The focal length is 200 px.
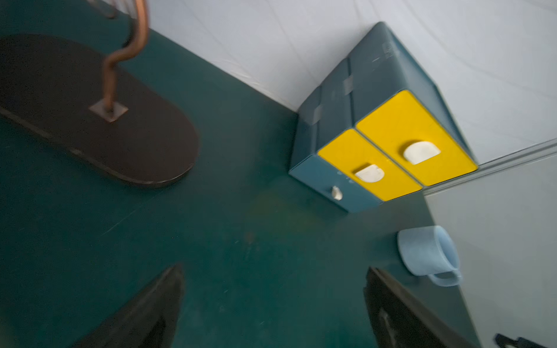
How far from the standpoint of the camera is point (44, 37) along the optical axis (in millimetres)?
215

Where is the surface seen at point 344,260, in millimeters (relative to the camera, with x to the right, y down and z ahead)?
(123, 151, 374)

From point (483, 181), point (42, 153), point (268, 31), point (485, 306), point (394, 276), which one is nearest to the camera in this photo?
point (42, 153)

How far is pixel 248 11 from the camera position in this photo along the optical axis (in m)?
0.329

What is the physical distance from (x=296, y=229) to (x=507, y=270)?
67.5 cm

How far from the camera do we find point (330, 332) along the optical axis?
0.985 ft

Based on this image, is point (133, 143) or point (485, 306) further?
point (485, 306)

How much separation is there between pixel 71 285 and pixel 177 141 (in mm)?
165

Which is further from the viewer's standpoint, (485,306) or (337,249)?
(485,306)

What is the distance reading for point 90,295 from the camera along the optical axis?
0.580 ft

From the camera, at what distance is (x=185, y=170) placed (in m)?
0.248

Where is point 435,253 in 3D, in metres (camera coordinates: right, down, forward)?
(0.340, 0.161, 0.437)

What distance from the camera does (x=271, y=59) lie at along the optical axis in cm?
39.3

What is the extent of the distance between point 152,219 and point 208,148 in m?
0.122

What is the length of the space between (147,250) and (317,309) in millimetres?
246

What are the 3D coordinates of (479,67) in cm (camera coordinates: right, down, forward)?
(40.2, -19.9, 39.4)

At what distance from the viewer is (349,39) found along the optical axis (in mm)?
364

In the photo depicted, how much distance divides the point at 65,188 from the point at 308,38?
40.5 cm

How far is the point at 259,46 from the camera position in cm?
37.4

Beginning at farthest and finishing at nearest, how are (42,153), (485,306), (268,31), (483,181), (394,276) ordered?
(483,181) → (485,306) → (394,276) → (268,31) → (42,153)

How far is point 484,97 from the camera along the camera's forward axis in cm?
44.9

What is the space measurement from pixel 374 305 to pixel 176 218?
0.226m

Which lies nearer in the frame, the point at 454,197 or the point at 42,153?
the point at 42,153
